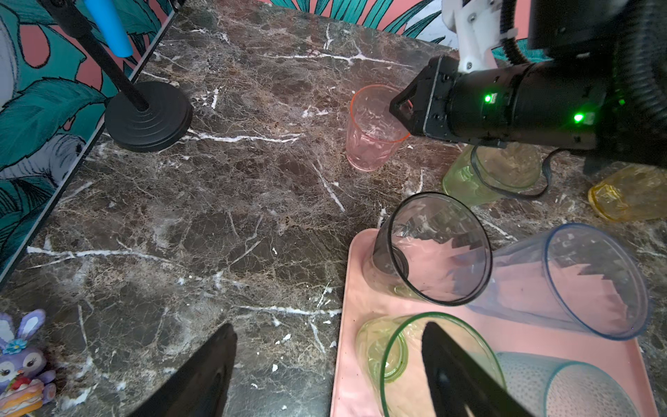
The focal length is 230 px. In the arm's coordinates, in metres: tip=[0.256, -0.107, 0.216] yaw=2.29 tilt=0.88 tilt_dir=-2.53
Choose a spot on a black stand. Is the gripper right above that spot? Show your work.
Black stand: at (149, 110)
Spot straight below the gripper: (303, 318)
Error right in the picture ≈ -0.228 m
Error up in the picture ≈ 0.258 m
Picture right, in the arm's axes = (cos(yaw), sin(yaw)) = (cos(2.29), sin(2.29)) = (-0.659, 0.752)
Picture up, in the arm's axes = (-sin(yaw), cos(yaw)) = (-0.752, -0.659)
Move = error right × picture right + error up × picture up = -0.228 × (-0.659, 0.752) + 0.258 × (-0.752, -0.659) = (-0.044, -0.341) m
Target = tip + move = (0.256, -0.107) + (-0.044, -0.341) = (0.212, -0.448) m
Length of the move = √((-0.044)² + (-0.341)²) = 0.344 m
Lined up (within 0.02 m)? 0.344 ≥ 0.02, so no
